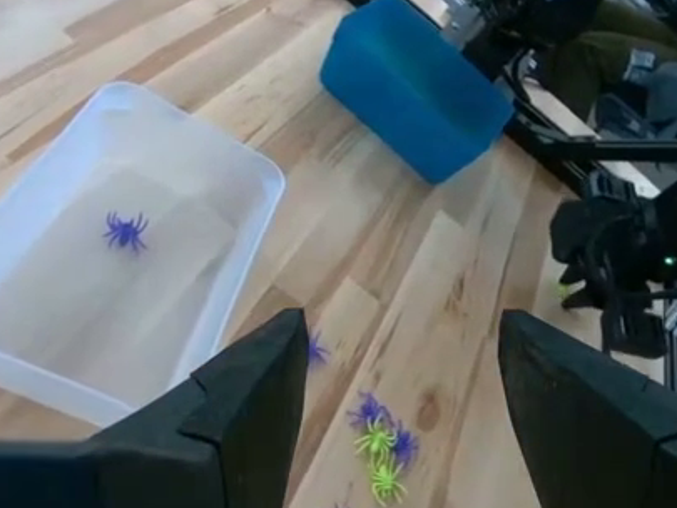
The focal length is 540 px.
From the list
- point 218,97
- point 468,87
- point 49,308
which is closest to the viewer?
point 49,308

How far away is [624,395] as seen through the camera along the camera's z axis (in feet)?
0.226

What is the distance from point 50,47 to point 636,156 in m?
0.609

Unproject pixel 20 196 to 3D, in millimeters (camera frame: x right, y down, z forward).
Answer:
(-169, -31, 292)

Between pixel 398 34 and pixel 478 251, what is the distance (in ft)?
0.823

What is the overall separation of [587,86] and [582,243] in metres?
1.540

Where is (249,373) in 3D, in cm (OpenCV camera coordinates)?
(-1.2, 1.7, 7.6)

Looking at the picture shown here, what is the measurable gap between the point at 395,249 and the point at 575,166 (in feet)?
1.119

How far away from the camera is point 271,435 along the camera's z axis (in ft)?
0.255

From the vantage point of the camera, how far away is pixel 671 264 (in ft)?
1.396

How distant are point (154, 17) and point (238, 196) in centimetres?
20.8

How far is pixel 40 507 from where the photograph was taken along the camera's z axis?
0.120ft

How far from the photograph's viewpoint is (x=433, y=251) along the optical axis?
501 millimetres

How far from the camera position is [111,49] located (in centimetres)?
43.5

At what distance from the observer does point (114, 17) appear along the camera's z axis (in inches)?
17.90

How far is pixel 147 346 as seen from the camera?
332 millimetres

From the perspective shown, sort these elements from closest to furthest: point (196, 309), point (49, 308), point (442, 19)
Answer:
point (49, 308), point (196, 309), point (442, 19)

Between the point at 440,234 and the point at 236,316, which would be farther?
the point at 440,234

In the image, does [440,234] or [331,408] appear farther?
[440,234]

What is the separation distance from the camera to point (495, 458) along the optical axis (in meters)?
0.416

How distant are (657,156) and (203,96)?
0.512m

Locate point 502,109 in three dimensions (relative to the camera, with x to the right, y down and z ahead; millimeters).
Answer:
(176, -156, 572)

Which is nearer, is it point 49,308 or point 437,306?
point 49,308
